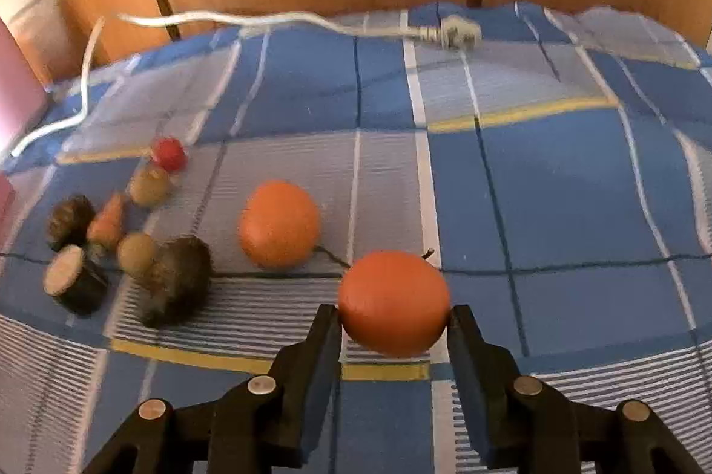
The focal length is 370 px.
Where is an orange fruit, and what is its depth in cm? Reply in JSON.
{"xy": [394, 303], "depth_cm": 11.5}
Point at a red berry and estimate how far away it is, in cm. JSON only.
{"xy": [169, 152], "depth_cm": 21.6}
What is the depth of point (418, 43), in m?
0.265
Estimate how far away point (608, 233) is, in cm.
17.6
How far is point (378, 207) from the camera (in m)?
0.196
